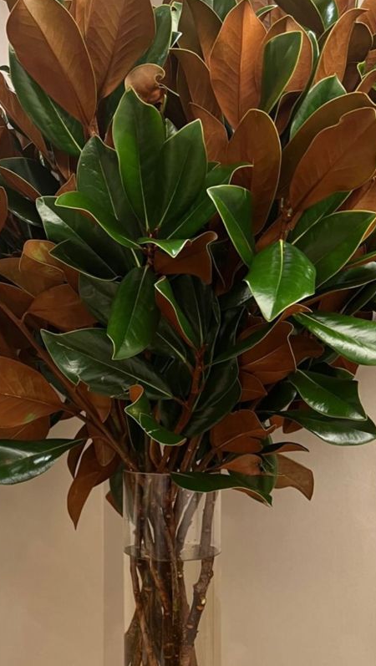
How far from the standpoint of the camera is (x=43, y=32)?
2.40ft

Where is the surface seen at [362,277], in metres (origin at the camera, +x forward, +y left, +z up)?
(0.78, -0.17, 0.05)

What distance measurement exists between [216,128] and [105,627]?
1.07m

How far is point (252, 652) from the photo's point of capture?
52.0 inches

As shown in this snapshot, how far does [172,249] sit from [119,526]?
0.94 metres

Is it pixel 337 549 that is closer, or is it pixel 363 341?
pixel 363 341

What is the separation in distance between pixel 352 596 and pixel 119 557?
453 millimetres

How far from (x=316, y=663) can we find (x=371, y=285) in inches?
29.1

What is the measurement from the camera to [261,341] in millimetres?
791

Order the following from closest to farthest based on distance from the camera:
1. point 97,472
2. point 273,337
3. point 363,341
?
1. point 363,341
2. point 273,337
3. point 97,472

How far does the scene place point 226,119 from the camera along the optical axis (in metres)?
0.82

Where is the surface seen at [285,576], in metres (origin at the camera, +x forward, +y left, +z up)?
(1.31, -0.17, -0.41)

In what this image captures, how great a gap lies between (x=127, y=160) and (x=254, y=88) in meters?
0.16

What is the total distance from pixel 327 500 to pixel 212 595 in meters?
0.43

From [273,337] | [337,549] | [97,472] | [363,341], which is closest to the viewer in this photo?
[363,341]

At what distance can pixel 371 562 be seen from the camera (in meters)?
1.25

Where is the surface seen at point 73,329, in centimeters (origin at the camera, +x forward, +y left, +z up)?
(85, 13, 0)

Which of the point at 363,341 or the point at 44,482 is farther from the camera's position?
the point at 44,482

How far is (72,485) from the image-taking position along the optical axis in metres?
0.97

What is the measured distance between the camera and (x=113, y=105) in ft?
2.85

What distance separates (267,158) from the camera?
739mm

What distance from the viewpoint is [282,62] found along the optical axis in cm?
74

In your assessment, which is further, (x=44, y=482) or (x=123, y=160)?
(x=44, y=482)
